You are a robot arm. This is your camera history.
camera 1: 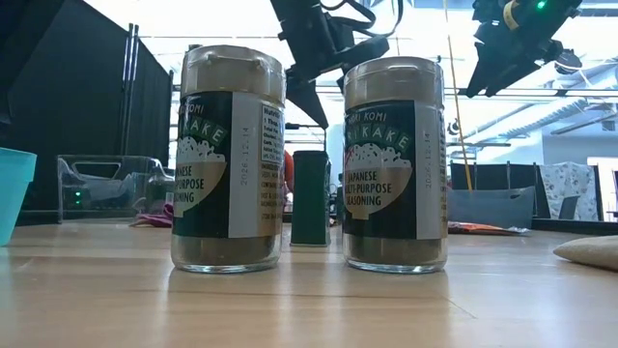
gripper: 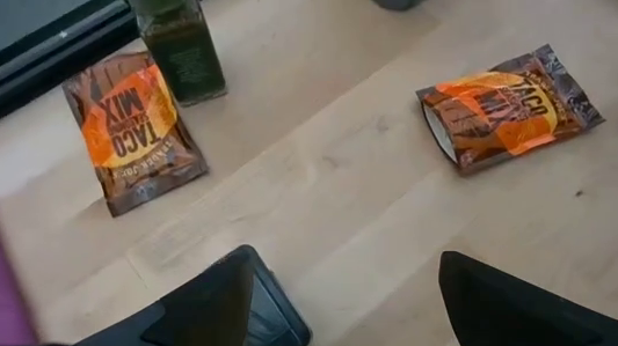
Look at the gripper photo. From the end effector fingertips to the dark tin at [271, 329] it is 7.8 centimetres.
